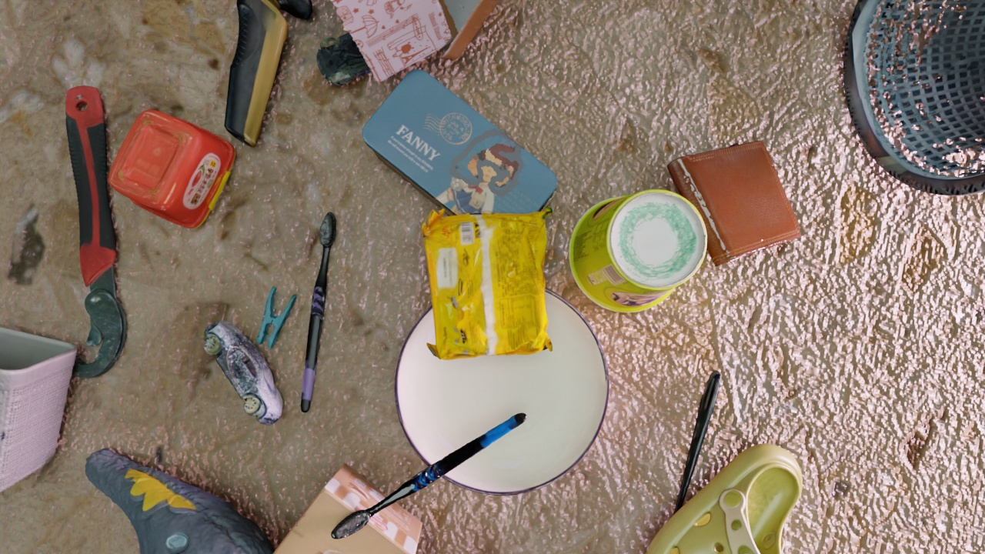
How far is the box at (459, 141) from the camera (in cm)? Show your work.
Edges: (388, 96), (537, 211)
True span ≈ 17.2 cm
Span in pixels = sqrt((537 - 388)^2 + (211 - 96)^2) = 188 px
Focal length ≈ 710 px
Distance = focal length * true span / span in pixels = 710 * 17.2 / 188 = 65.0 cm
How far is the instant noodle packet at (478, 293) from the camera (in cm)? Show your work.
Edges: (486, 213), (486, 355)
True span ≈ 11.9 cm
Span in pixels = 355 - 213 = 142 px
Distance = focal length * true span / span in pixels = 710 * 11.9 / 142 = 59.5 cm
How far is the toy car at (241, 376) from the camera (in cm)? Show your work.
Edges: (213, 323), (278, 420)
True span ≈ 10.5 cm
Span in pixels = sqrt((278 - 213)^2 + (420 - 323)^2) = 117 px
Distance = focal length * true span / span in pixels = 710 * 10.5 / 117 = 63.7 cm
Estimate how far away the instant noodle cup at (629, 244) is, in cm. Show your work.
Edges: (568, 250), (707, 250)
True span ≈ 12.0 cm
Span in pixels = 707 - 568 = 139 px
Distance = focal length * true span / span in pixels = 710 * 12.0 / 139 = 61.3 cm
